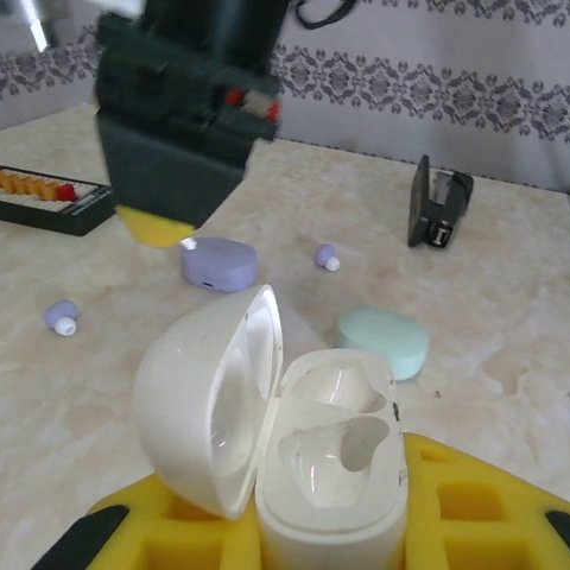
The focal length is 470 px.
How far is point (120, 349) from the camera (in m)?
0.295
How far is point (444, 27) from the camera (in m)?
0.594
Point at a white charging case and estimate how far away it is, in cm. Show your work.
Position in the image: (309, 436)
Edge pixels: (137, 428), (399, 428)
Size in the image = 399 - 137 = 262 px
True size: about 3.7 cm
Depth = focal length * true size / size in the image = 470 * 3.7 / 262 = 6.6 cm
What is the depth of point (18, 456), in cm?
22.9
